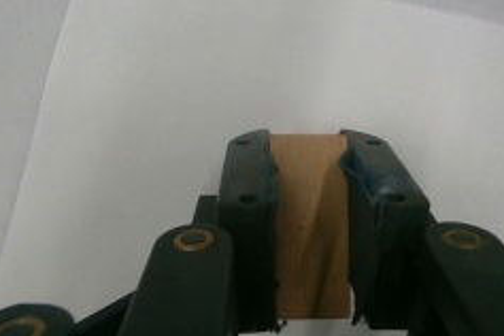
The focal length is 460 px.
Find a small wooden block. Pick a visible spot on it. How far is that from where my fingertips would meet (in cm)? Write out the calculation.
Where the fingertips would meet: at (301, 182), depth ~ 10.8 cm
Small wooden block: at (311, 226), depth ~ 9.9 cm
Ahead = object depth - fingertip depth = 9.9 - 10.8 = -0.9 cm
Right of the fingertips ~ 0.2 cm
Down from the fingertips ~ 1.0 cm
Straight-line distance = sqrt(ahead**2 + right**2 + down**2) = sqrt((-0.9)**2 + 0.2**2 + 1.0**2) = 1.4 cm
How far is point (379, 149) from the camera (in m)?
0.10
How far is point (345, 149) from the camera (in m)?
0.10
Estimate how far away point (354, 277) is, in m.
0.10
